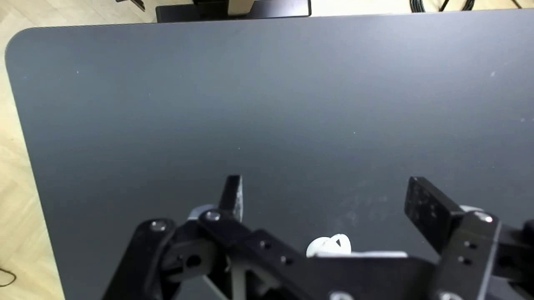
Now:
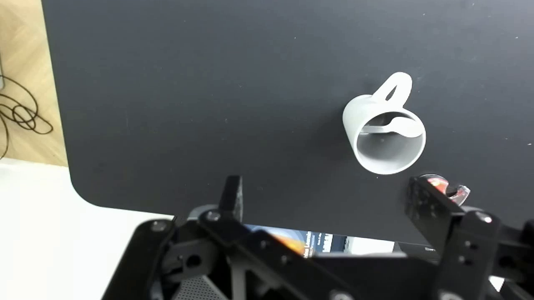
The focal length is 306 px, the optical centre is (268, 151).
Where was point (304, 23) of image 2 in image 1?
[263, 202]
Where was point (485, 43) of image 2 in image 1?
[389, 187]
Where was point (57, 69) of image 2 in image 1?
[65, 279]
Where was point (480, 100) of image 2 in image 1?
[397, 222]
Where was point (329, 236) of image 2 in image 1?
out of view
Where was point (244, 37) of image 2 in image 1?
hidden
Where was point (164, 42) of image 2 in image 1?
hidden
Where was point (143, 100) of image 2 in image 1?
hidden
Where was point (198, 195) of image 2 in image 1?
out of view
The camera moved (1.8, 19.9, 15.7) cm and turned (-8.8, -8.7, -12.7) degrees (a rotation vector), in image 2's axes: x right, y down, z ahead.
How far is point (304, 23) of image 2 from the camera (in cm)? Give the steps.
In image 1: (263, 202)
Lens distortion: small
Corrected for the turn = (263, 202) rotated by (8.8, 8.7, 12.7) degrees = (303, 158)
Parallax in y = 158 − 23 = 135 px
Pixels from centre = 158 − 151 = 7 px
Depth = (focal length × move down − pixels from centre × move ahead) ÷ parallax = (306 × 19.9 − 7 × 15.7) ÷ 135 = (6089.4 − 109.9) ÷ 135 = 5979.5 ÷ 135 = 44.3 cm
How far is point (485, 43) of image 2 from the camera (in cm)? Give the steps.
In image 1: (389, 187)
Lens distortion: small
Corrected for the turn = (389, 187) rotated by (8.8, 8.7, 12.7) degrees = (438, 174)
Parallax in y = 174 − 43 = 131 px
Pixels from centre = 174 − 151 = 23 px
Depth = (focal length × move down − pixels from centre × move ahead) ÷ parallax = (306 × 19.9 − 23 × 15.7) ÷ 131 = (6089.4 − 361.1) ÷ 131 = 5728.3 ÷ 131 = 43.7 cm
